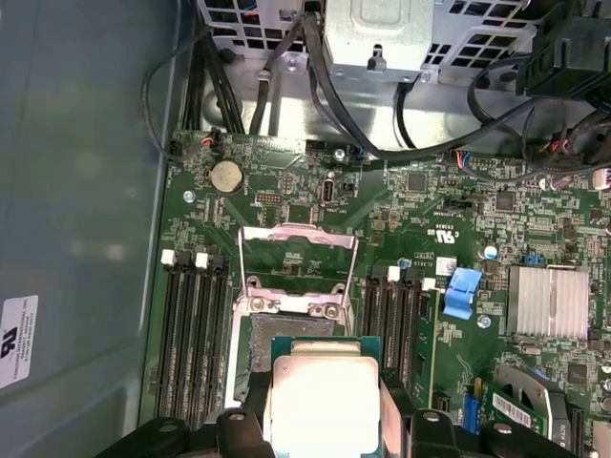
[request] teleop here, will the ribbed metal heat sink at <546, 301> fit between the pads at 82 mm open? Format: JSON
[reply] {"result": true}
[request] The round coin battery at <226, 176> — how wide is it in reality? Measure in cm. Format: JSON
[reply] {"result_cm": 2.2}
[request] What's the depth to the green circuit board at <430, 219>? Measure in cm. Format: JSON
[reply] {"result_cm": 24.4}
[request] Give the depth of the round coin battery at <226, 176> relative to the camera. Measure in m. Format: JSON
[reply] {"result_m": 0.240}
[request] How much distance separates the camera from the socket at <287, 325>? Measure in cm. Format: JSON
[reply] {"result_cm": 23.5}
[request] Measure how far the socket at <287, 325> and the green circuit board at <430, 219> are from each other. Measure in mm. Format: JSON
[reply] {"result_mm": 113}
